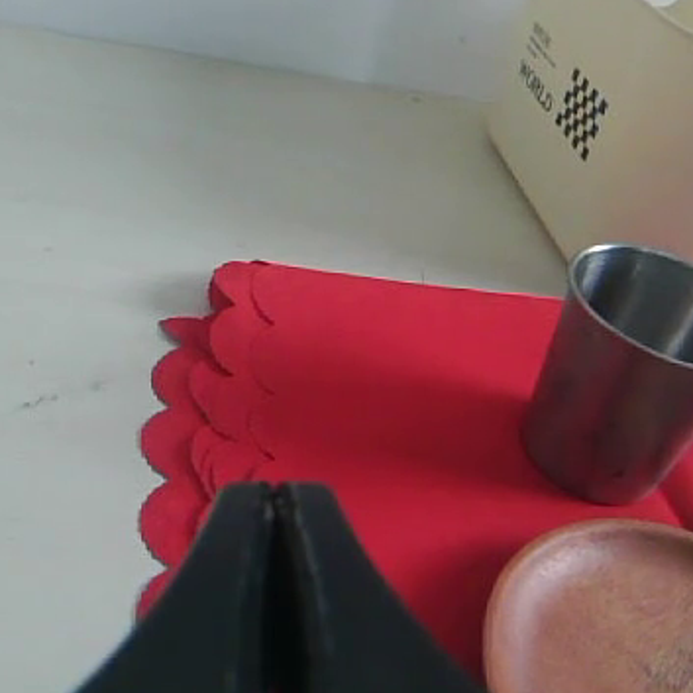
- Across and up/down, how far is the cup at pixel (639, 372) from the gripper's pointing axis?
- 123 mm right and 68 mm down.
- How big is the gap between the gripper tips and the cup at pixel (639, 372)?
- 244 mm.
